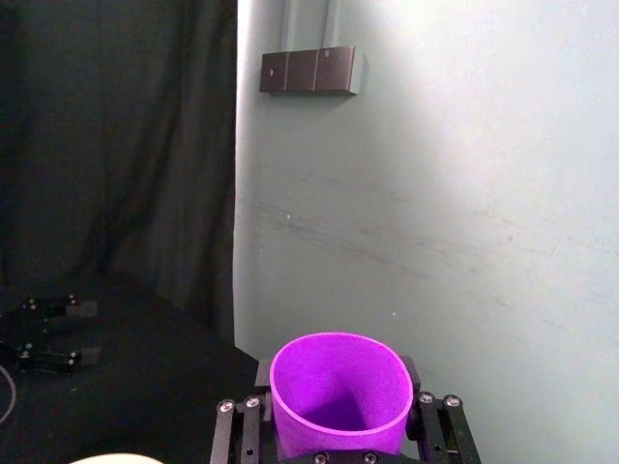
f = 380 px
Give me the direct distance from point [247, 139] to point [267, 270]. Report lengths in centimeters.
approx. 35.1cm
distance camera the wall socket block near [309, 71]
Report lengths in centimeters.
approx. 82.4cm
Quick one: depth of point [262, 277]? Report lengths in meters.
approx. 1.020m
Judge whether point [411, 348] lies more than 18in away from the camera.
yes
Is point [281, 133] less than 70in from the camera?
yes
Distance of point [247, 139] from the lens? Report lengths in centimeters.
approx. 101.4cm
